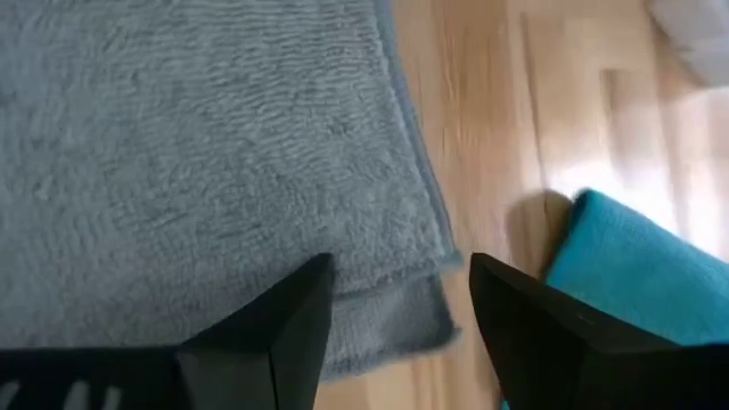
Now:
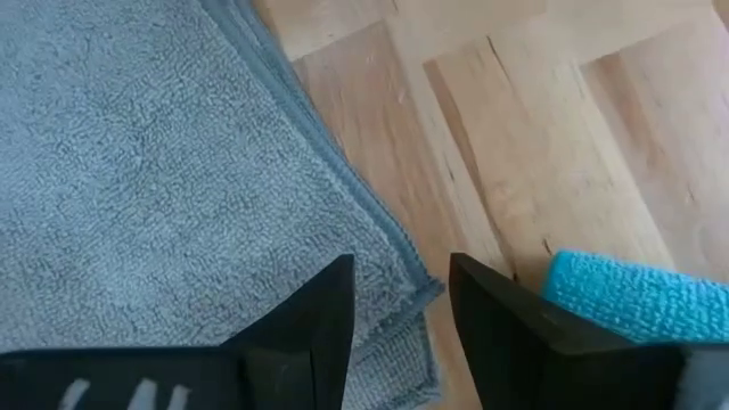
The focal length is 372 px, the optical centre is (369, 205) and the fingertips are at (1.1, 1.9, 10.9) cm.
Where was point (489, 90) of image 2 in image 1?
[557, 55]
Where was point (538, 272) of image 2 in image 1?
[566, 206]
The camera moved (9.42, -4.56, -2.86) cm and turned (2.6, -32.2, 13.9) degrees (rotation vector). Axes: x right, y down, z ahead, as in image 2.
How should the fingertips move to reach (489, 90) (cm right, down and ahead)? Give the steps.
Same point in image 1: (557, 55)
Lens distortion: small
With the camera's turn undone = (557, 55) rotated by (-2.6, 32.2, -13.9) degrees = (880, -114)
Parallax in x = 880 - 489 = 391 px
Pixels from centre = 880 - 369 = 511 px
Depth = (focal length · move right - pixels from centre · move ahead) / parallax = (372 · 9.42 - 511 · (-2.86)) / 391 = (3504.24 - (-1461.46)) / 391 = 4965.7 / 391 = 12.7 cm
Right of the camera = (x - centre x) · depth / focal length = (489 - 369) · 12.7 / 372 = 4.1 cm
Down from the camera = (y - centre y) · depth / focal length = (90 - 205) · 12.7 / 372 = -3.9 cm
Offset = (right, down, depth) - fingertips = (4.1, -3.9, 12.7) - (1.1, 1.9, 10.9) = (3.0, -5.8, 1.8) cm
Is that point where the fingertips would close? no
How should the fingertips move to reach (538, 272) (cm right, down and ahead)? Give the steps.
Same point in image 1: (566, 206)
Lens distortion: small
With the camera's turn undone = (566, 206) rotated by (-2.6, 32.2, -13.9) degrees = (1001, 108)
Parallax in x = 1001 - 538 = 463 px
Pixels from centre = 1001 - 369 = 632 px
Depth = (focal length · move right - pixels from centre · move ahead) / parallax = (372 · 9.42 - 632 · (-2.86)) / 463 = (3504.24 - (-1807.52)) / 463 = 5311.76 / 463 = 11.5 cm
Right of the camera = (x - centre x) · depth / focal length = (538 - 369) · 11.5 / 372 = 5.2 cm
Down from the camera = (y - centre y) · depth / focal length = (272 - 205) · 11.5 / 372 = 2.1 cm
Offset = (right, down, depth) - fingertips = (5.2, 2.1, 11.5) - (1.1, 1.9, 10.9) = (4.1, 0.2, 0.6) cm
Is that point where the fingertips would close? maybe
